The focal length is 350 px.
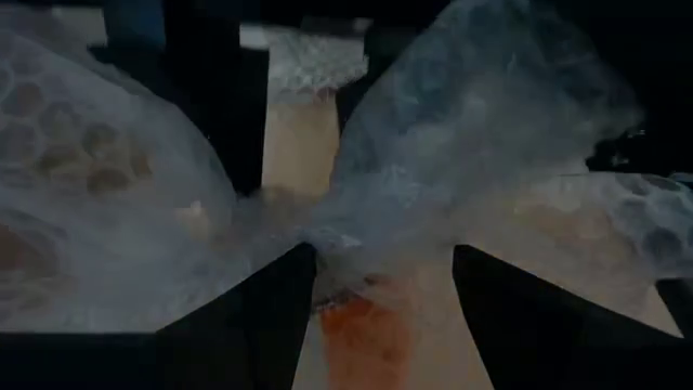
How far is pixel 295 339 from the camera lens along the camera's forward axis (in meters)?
0.084

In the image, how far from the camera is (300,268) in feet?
0.290

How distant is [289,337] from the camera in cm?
8.0

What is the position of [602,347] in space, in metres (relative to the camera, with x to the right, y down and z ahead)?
(0.038, 0.023, 0.053)

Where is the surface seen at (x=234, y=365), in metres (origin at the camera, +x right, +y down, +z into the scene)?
(-0.017, 0.025, 0.052)

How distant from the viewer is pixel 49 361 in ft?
0.113

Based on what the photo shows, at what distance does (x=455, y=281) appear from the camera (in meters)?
0.104

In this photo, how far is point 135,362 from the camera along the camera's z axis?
3.4 centimetres

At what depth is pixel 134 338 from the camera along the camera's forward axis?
0.035 metres

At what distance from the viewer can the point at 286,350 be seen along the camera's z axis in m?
0.078

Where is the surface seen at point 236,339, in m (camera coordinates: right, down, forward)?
(-0.018, 0.022, 0.055)

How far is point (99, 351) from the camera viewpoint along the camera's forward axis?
0.112 feet
